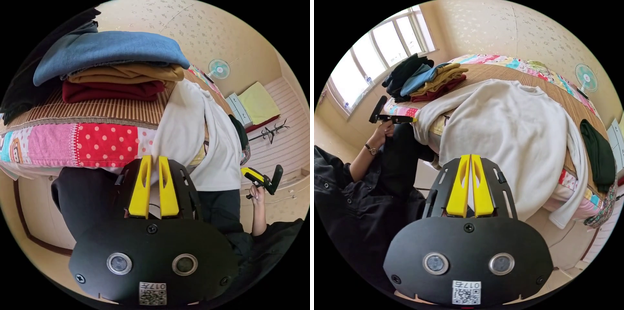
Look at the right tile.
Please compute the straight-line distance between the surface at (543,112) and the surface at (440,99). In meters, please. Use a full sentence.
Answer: The Euclidean distance from the surface at (543,112) to the surface at (440,99) measures 0.475 meters.
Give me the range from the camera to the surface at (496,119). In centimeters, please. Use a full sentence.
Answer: Along the camera's viewing axis, the surface at (496,119) is 29.5 centimeters out.
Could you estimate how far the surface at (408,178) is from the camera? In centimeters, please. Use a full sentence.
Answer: The surface at (408,178) has a depth from the camera of 37.3 centimeters.
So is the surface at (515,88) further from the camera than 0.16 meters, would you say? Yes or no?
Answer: Yes
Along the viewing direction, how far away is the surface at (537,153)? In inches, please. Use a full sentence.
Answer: The camera sees the surface at (537,153) at a depth of 8.9 inches.
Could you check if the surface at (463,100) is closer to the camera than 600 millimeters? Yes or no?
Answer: Yes
